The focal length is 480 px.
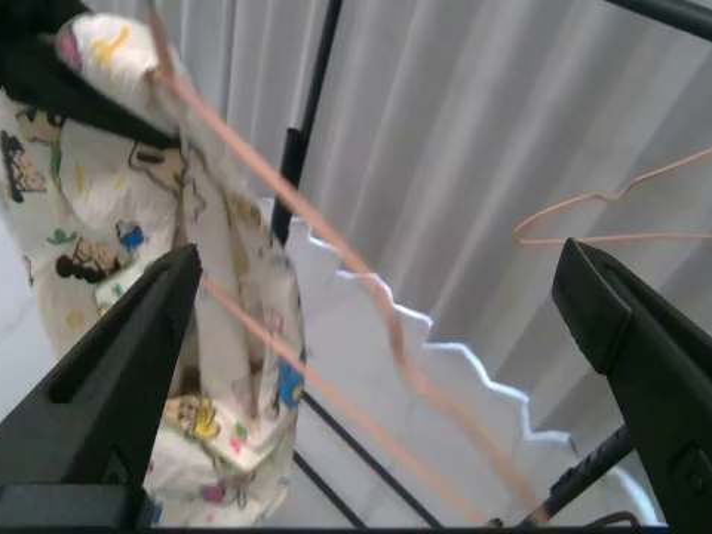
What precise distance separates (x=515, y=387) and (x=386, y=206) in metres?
0.712

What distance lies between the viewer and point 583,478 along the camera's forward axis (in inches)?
28.65

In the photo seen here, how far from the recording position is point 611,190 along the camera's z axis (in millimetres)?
1123

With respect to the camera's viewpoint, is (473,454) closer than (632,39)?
No

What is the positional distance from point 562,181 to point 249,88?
1.168 meters

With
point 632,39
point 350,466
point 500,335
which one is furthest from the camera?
point 500,335

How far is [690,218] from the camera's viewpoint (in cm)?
103.5

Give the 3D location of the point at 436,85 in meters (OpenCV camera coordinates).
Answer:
(0.223, -0.502, 1.322)

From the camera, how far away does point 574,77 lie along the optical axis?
3.576 ft

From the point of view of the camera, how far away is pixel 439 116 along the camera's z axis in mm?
1351

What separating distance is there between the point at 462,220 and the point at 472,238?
61 mm

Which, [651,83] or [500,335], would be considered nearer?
[651,83]

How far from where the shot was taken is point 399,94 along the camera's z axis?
140.0cm

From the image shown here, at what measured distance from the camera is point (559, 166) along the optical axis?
118.4 centimetres

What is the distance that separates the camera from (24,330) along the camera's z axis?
4.076 ft

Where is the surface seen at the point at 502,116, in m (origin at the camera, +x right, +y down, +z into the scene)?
(0.374, -0.387, 1.232)

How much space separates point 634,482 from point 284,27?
69.05 inches

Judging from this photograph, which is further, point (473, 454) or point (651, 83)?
point (473, 454)

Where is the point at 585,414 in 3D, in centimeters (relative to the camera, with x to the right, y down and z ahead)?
(64.8, 41.8, 136.0)

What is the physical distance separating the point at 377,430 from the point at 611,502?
689mm

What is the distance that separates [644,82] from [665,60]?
0.172ft

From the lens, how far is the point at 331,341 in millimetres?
1523

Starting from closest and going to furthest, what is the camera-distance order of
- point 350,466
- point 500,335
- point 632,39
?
point 632,39
point 350,466
point 500,335
